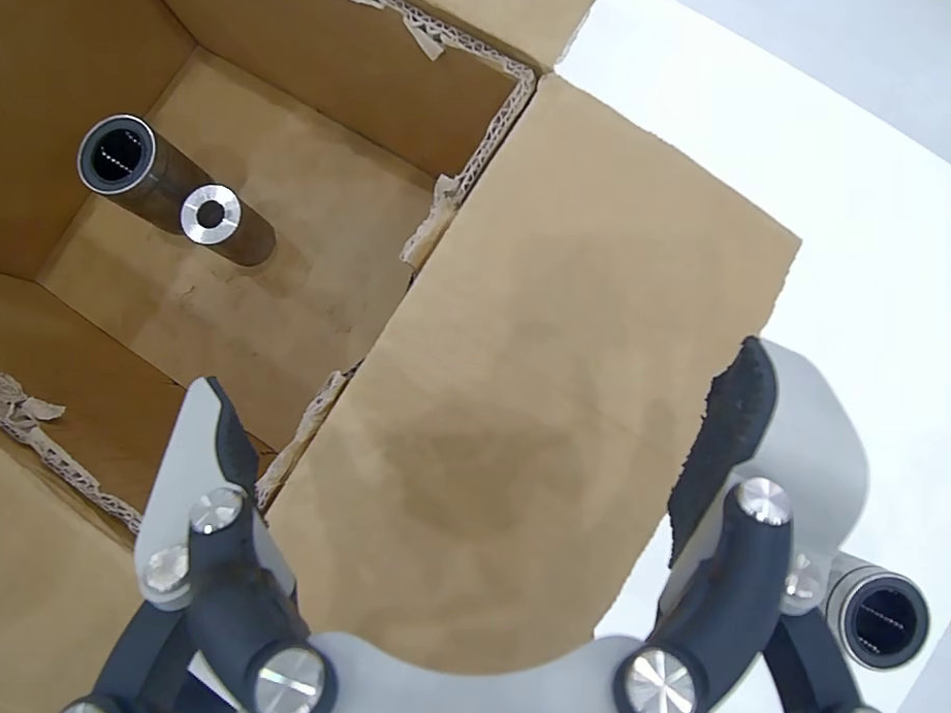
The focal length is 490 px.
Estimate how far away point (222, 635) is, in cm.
6.5
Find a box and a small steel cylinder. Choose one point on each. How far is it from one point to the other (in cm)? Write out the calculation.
Box: at (494, 313), depth ~ 18.0 cm
Small steel cylinder: at (213, 219), depth ~ 30.6 cm
Offset in the image plane ~ 18.9 cm
Depth offset = 30.6 - 18.0 = 12.6 cm
Straight-line distance = sqrt(offset in the image plane**2 + depth offset**2) = sqrt(18.9**2 + 12.6**2) = 22.7 cm
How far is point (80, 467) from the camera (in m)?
0.18
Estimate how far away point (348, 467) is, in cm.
17.5
